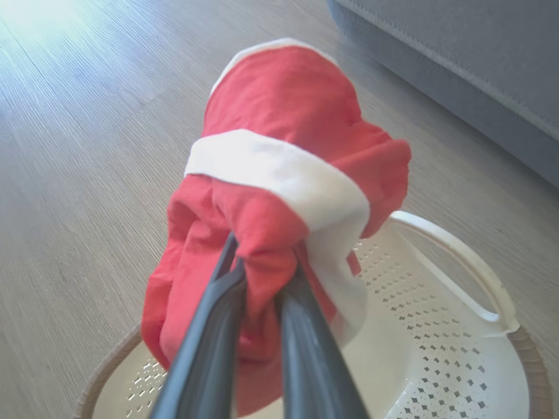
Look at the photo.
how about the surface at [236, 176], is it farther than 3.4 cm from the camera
Yes.

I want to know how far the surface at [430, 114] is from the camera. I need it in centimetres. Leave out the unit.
46.2

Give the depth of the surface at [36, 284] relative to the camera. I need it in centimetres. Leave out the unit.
38.4

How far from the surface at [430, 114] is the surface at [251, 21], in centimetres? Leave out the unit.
39.7

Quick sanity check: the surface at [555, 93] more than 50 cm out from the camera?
No.

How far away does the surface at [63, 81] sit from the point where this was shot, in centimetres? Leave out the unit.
53.2

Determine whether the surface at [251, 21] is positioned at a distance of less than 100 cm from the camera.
Yes.

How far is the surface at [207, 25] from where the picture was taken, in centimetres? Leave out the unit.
57.1

